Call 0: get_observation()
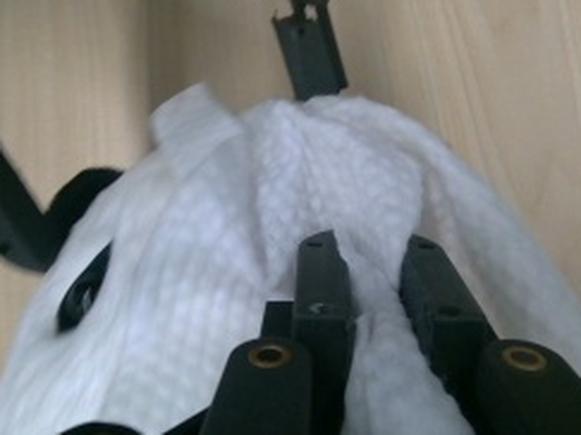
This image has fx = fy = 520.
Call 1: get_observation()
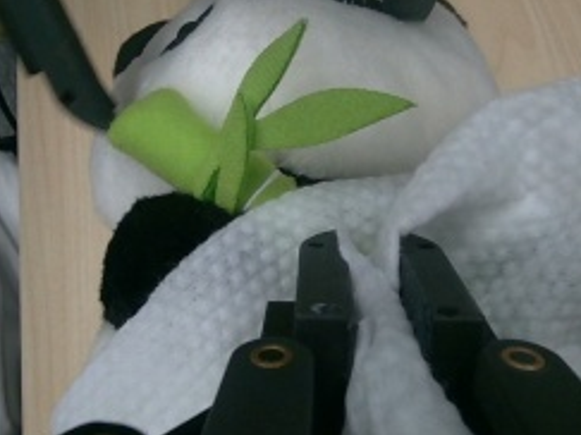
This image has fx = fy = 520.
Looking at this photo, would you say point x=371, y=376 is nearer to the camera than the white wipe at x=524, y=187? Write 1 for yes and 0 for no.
1

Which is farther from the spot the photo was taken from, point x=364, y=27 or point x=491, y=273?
point x=364, y=27

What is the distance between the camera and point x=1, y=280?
roughly 12.8 in

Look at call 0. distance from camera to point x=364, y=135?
roughly 4.6 in

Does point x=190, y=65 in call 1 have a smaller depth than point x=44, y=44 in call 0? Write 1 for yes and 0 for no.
1

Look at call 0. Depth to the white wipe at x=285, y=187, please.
roughly 4.3 in

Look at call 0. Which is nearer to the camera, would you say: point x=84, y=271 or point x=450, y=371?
point x=450, y=371

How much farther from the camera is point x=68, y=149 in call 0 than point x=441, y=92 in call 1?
4.0 in

